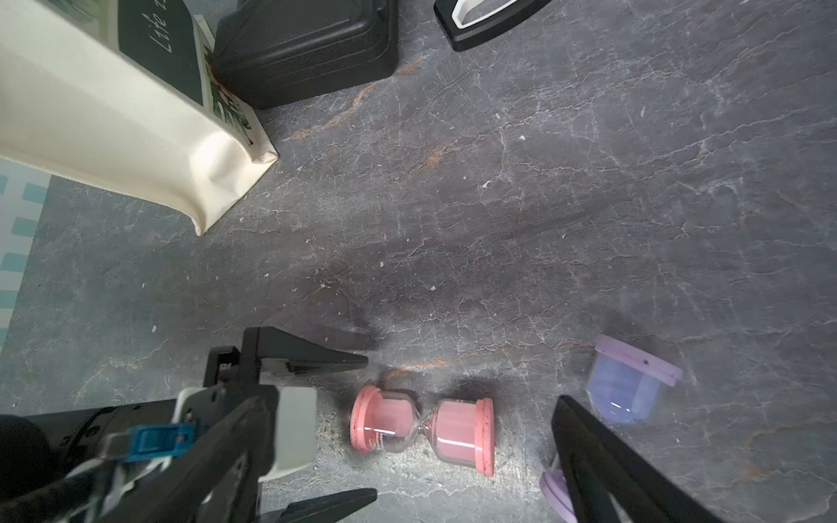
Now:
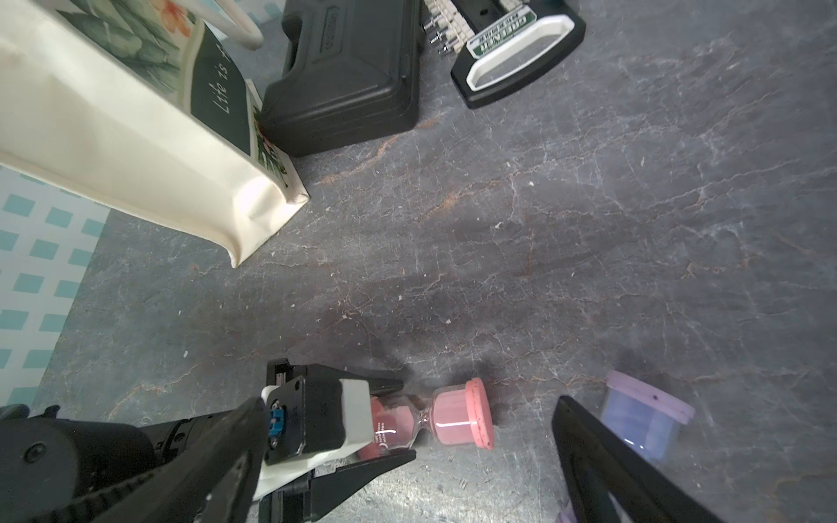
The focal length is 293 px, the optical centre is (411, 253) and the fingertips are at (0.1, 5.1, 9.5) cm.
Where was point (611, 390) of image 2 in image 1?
[599, 354]
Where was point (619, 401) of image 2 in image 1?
[607, 365]
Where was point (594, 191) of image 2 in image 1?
[590, 145]
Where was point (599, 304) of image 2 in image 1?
[590, 267]
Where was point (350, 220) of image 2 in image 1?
[325, 181]
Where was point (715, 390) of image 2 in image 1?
[700, 350]
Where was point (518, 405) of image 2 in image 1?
[504, 370]
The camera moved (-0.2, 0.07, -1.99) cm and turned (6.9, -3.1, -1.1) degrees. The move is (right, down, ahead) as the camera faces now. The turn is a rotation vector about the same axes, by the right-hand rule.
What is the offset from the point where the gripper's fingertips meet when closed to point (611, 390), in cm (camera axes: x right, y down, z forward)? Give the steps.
Match in image 1: (599, 354)
Lens distortion: small
With the camera's turn undone = (599, 354) rotated by (-6.9, 3.1, 1.1) degrees = (631, 404)
Parallax in x = 631 - 611 = 20 px
Pixels from centre = 631 - 411 = 220 px
Depth = (focal length * move right - pixels from centre * move ahead) / parallax = (293 * (-0.2) - 220 * (-1.99)) / 20 = (-58.6 - (-437.8)) / 20 = 379.2 / 20 = 19.0 cm
Right of the camera: about 13.0 cm
Down from the camera: about 8.3 cm
Offset = (right, down, depth) - fingertips = (13.0, 8.3, 19.0) - (0.1, 5.1, 9.5) = (12.9, 3.2, 9.5) cm
Between the fingers? no
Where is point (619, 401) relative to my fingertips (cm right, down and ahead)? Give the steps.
Match in image 1: (607, 365)
Lens distortion: small
With the camera's turn undone = (607, 365) rotated by (-6.9, 3.1, 1.1) degrees = (641, 418)
Parallax in x = 641 - 619 = 22 px
Pixels from centre = 641 - 411 = 230 px
Depth = (focal length * move right - pixels from centre * move ahead) / parallax = (293 * (-0.2) - 230 * (-1.99)) / 22 = (-58.6 - (-457.7)) / 22 = 399.1 / 22 = 18.1 cm
Right of the camera: about 12.9 cm
Down from the camera: about 8.6 cm
Offset = (right, down, depth) - fingertips = (12.9, 8.6, 18.1) - (0.1, 5.1, 9.5) = (12.8, 3.5, 8.6) cm
Between the fingers? no
